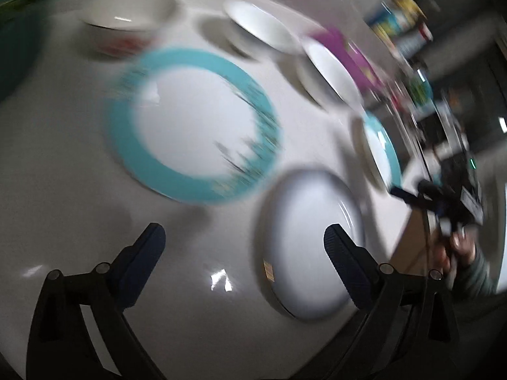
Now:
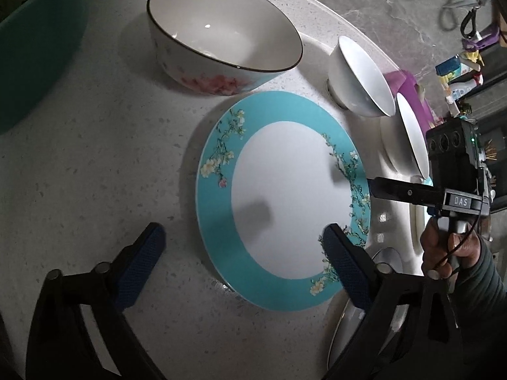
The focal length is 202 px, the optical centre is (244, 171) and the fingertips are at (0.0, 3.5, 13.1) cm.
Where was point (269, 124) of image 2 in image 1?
[170, 71]
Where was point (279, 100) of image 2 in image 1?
[177, 54]
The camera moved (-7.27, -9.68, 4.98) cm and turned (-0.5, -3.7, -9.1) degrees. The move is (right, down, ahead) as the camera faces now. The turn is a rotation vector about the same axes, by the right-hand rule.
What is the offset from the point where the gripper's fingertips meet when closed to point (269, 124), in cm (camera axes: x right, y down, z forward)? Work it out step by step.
Same point in image 1: (170, 71)
Lens distortion: too large to triangulate
Depth by eye ≈ 18.0 cm
Right of the camera = (x - centre x) · depth / focal length = (269 - 244) · 18.0 / 202 = 2.2 cm
Down from the camera = (y - centre y) · depth / focal length = (124 - 171) · 18.0 / 202 = -4.2 cm
Offset = (right, down, depth) - fingertips = (2.2, -4.2, 18.0) - (0.0, 3.5, 13.1) = (2.2, -7.7, 4.9) cm
Between the fingers? no
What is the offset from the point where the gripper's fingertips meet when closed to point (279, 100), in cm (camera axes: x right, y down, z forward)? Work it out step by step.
Same point in image 1: (177, 54)
Lens distortion: too large to triangulate
Depth by eye ≈ 18.4 cm
Right of the camera ≈ 3.4 cm
Down from the camera ≈ -6.8 cm
Offset = (right, down, depth) - fingertips = (3.4, -6.8, 18.4) - (0.0, 3.5, 13.1) = (3.4, -10.3, 5.3) cm
Between the fingers? no
